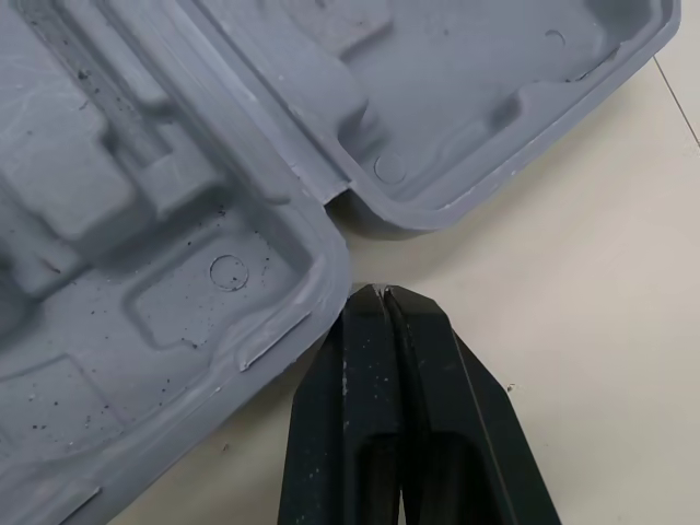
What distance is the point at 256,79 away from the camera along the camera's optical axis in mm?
90

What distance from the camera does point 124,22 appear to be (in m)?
0.09

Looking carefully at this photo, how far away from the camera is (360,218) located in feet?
0.31

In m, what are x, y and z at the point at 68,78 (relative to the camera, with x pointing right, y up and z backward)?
(-0.054, 0.036, -0.083)

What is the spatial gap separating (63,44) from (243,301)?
0.06 meters

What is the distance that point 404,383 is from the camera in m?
0.07

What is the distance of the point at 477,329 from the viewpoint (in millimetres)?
111

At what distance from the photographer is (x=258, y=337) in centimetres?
7.3

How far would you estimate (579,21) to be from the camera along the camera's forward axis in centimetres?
13.3

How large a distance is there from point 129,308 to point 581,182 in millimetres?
126

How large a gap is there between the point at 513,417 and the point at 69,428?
0.08m

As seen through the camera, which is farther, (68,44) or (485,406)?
(68,44)

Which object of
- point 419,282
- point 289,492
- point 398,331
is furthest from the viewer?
point 419,282

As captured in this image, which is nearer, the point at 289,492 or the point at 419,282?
the point at 289,492

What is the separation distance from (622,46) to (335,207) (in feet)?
0.29

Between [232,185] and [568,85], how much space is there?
86 mm

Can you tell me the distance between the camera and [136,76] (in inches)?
3.35

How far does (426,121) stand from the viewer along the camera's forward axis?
0.11 meters

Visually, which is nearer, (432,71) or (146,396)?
(146,396)

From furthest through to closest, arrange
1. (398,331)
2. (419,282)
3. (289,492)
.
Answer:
(419,282)
(398,331)
(289,492)

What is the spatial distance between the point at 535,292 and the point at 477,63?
0.07 m

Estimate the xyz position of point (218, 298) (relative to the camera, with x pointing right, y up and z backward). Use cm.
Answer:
(-2.7, -0.7, -9.1)

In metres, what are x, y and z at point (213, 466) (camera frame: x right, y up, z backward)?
(-0.028, -0.043, -0.091)
